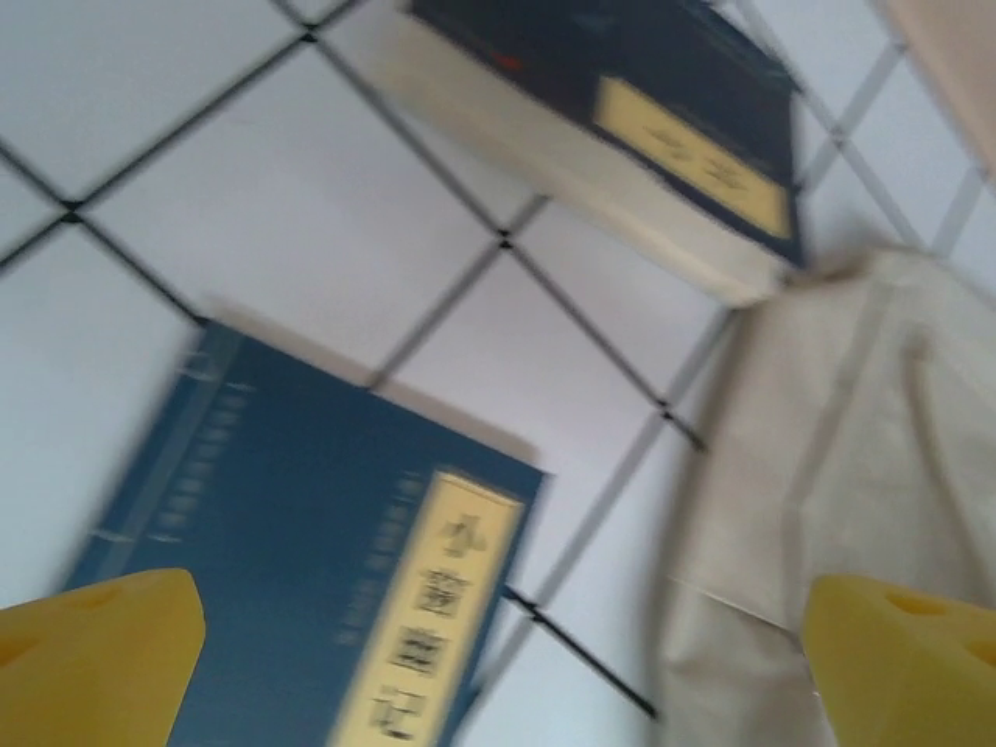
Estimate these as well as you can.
(1) Would pushing the blue book at (296, 529) to the right, as seen from the camera, move it toward the thick dark book at (624, 109)?
Solution: yes
(2) If the image were wrongly displayed as its mirror image, which way would one look from the thick dark book at (624, 109) to find the blue book at (296, 529), left or right?
Solution: right
